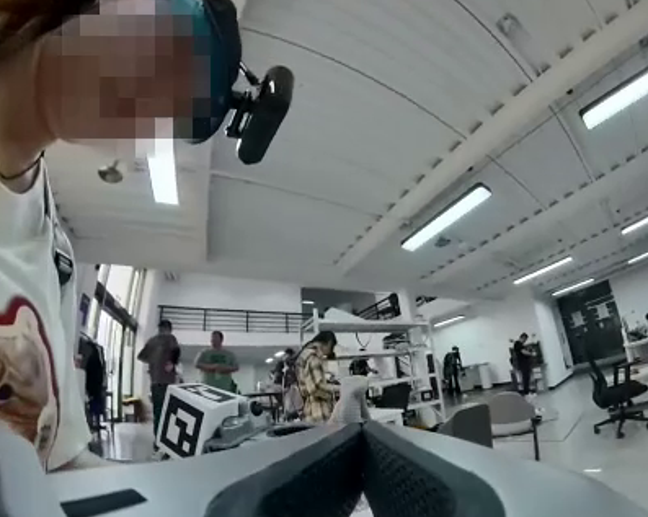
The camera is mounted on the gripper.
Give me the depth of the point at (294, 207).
~285 cm.

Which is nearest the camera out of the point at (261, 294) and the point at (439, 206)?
The point at (439, 206).

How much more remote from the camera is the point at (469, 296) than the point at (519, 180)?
~190 cm.

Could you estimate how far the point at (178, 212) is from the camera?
~271 cm.

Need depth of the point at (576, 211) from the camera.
~248 cm.

